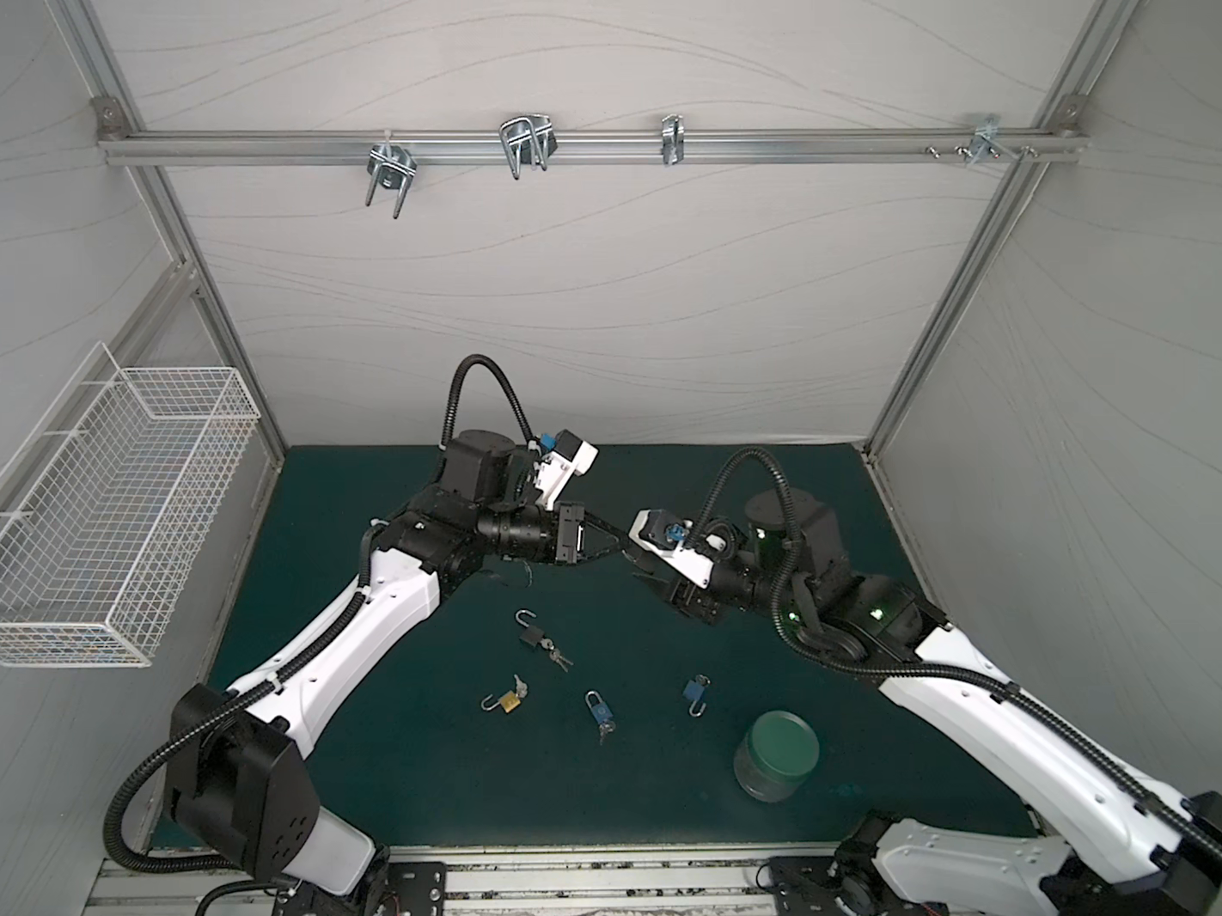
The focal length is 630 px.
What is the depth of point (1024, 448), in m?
0.880
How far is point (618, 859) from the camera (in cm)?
78.4
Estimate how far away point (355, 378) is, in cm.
107.3
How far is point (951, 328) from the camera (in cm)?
104.5
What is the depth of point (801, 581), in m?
0.521
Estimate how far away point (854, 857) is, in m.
0.663
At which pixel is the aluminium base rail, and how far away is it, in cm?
(485, 888), 76.4 cm
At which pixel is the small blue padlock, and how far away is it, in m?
(694, 689), 0.923 m
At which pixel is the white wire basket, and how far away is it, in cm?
(87, 540), 69.9 cm
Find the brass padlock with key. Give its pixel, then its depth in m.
(512, 700), 0.906 m
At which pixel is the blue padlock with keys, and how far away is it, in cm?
(602, 715), 89.4 cm
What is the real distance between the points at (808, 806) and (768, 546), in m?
0.493
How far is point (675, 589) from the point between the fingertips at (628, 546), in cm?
9.5
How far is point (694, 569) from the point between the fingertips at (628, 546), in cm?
11.0
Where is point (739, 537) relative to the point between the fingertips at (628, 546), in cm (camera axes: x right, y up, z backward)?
10.8, 1.3, 6.0
